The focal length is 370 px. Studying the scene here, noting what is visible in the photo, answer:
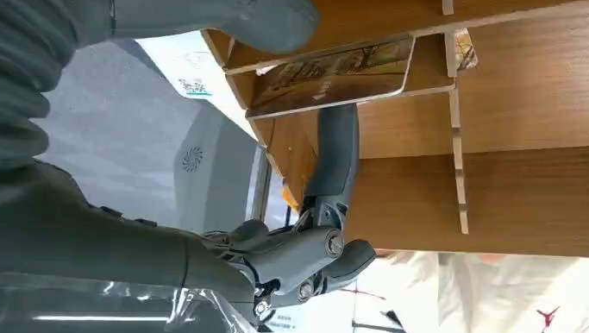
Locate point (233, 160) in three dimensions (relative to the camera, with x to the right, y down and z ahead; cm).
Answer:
(-20.5, -1.9, 125.5)

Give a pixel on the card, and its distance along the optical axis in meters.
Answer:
[332,79], 0.133 meters

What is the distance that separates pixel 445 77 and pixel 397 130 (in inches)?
3.29

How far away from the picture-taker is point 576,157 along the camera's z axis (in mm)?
208

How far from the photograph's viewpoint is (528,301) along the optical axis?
0.634m

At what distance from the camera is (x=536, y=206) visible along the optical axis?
20.6cm

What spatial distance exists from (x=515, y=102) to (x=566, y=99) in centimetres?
2.3

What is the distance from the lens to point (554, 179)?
0.208 metres

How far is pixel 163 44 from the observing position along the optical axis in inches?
10.44

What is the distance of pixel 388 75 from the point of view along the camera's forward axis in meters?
0.117

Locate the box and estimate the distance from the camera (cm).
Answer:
(551, 107), 19.5 cm

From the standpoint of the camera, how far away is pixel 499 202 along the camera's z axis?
214 millimetres

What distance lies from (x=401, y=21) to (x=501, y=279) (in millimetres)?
657

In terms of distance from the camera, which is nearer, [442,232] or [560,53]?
[560,53]

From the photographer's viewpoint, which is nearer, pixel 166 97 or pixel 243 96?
pixel 243 96

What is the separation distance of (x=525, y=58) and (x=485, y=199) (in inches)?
3.23

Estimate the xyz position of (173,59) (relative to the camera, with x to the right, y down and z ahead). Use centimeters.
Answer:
(-9.0, -8.0, 27.6)

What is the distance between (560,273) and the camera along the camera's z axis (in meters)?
0.639

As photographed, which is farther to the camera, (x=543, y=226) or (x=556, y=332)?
(x=556, y=332)
